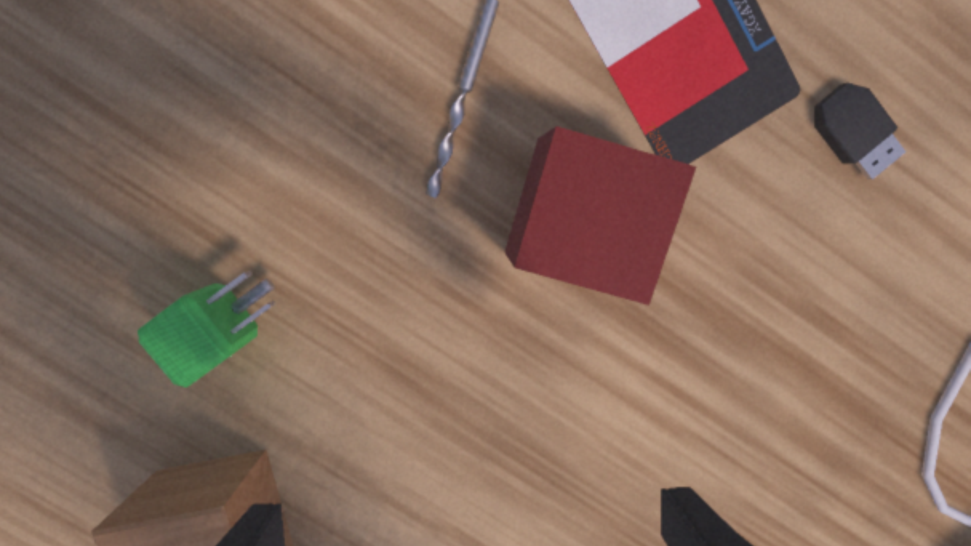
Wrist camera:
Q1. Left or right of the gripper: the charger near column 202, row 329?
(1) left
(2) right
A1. (1) left

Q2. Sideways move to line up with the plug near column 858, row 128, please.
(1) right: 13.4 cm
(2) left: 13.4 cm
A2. (1) right: 13.4 cm

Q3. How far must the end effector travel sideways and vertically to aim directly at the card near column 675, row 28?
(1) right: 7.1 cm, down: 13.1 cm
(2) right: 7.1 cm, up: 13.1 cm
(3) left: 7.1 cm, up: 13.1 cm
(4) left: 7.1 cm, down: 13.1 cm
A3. (2) right: 7.1 cm, up: 13.1 cm

